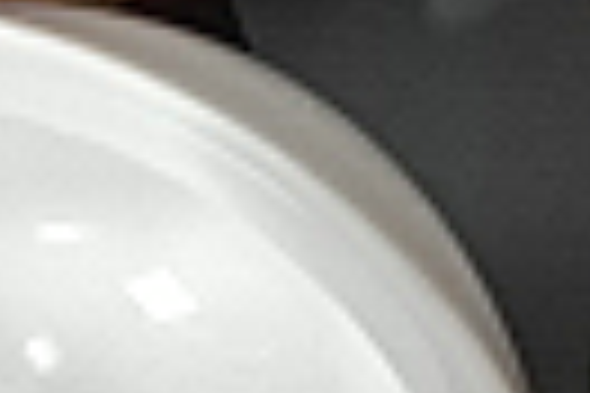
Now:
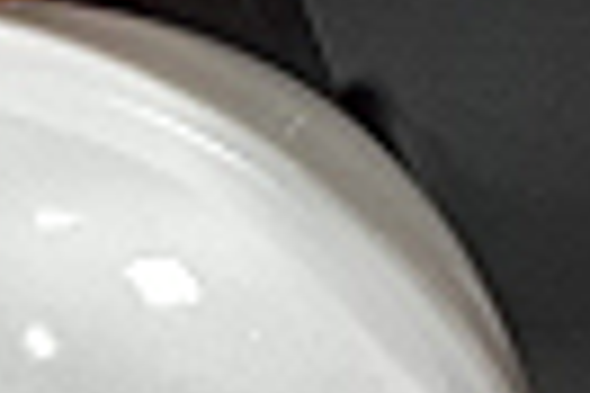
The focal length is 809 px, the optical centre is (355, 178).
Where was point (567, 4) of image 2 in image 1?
[501, 79]
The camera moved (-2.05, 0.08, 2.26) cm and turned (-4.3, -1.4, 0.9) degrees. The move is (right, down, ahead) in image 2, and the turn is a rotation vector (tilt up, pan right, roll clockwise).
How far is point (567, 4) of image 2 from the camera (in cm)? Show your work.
In image 1: (501, 79)
Lens distortion: small
Without the rotation = (501, 79) rotated by (4.3, 1.4, -0.9) degrees = (521, 14)
Parallax in x = 521 - 567 = -46 px
Pixels from centre = 521 - 355 = 166 px
Depth = (focal length * move right - pixels from centre * move ahead) / parallax = (809 * (-2.05) - 166 * 2.26) / (-46) = (-1658.45 - 375.16) / (-46) = -2033.61 / (-46) = 44.2 cm
